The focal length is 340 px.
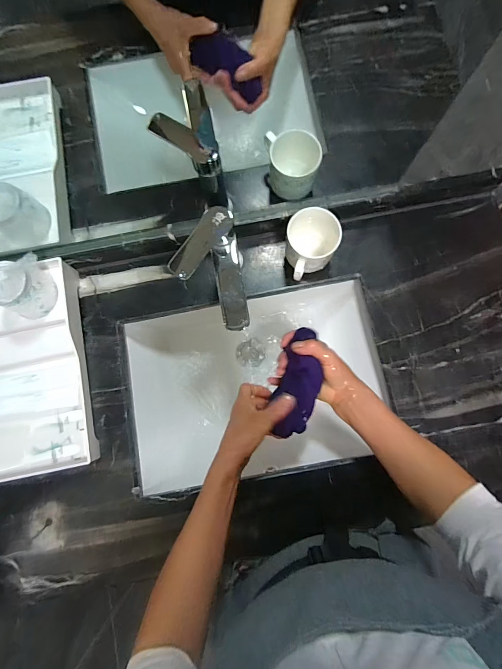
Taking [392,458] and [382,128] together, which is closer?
[392,458]

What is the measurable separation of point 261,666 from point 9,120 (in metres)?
0.885

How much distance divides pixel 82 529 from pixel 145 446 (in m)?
0.150

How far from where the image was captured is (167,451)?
632mm

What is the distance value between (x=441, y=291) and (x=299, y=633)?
0.521 m

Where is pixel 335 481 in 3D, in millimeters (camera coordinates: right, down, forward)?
(133, 232, 531)

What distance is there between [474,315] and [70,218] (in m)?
0.726

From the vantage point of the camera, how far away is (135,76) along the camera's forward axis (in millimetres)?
689

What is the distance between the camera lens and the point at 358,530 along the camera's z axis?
48.8 cm

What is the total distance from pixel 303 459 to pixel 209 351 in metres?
0.281

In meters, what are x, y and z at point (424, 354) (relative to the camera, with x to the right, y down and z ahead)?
(0.289, 0.033, 0.563)

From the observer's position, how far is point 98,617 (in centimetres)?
73.8

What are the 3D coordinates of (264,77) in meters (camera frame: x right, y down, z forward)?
(0.024, -0.452, 0.592)

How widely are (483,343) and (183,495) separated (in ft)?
1.816

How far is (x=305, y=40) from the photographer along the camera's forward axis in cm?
66.9

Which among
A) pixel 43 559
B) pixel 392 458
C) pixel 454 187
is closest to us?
pixel 392 458

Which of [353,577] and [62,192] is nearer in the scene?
[353,577]

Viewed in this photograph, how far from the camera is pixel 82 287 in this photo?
596 mm

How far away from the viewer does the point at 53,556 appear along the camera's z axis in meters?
0.524

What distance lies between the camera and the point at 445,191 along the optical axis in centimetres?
58.3

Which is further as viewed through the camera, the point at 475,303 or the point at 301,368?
the point at 475,303

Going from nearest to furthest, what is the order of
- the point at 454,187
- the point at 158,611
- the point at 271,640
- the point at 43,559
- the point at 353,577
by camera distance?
the point at 271,640 → the point at 353,577 → the point at 158,611 → the point at 43,559 → the point at 454,187

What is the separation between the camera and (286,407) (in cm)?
46.2
